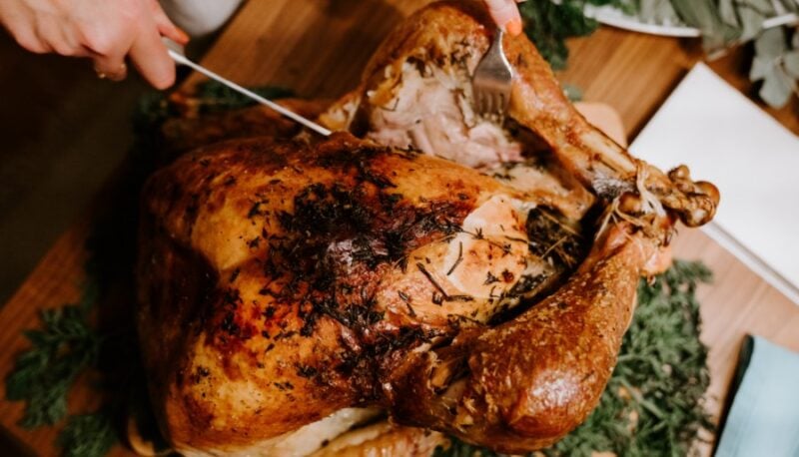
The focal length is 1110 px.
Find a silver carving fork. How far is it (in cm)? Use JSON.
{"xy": [492, 81], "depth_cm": 80.5}
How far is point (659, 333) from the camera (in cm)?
92.2
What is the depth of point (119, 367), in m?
0.926
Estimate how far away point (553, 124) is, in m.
0.811
